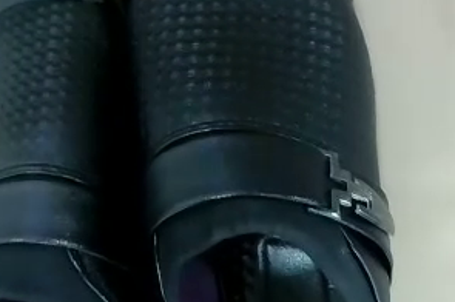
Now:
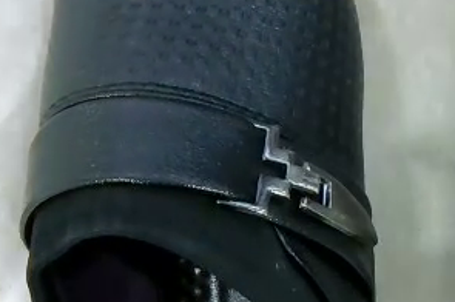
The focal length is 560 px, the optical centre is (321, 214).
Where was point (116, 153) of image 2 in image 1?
moved
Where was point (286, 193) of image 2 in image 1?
moved
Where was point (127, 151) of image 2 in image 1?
moved
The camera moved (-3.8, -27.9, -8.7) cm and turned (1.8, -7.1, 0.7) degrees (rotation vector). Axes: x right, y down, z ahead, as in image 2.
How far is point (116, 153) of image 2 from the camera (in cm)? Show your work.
In image 1: it moved, so can't triangulate
Depth ~ 9.8 cm
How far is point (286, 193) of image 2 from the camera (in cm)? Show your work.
In image 1: it moved, so can't triangulate
Depth ~ 11.1 cm
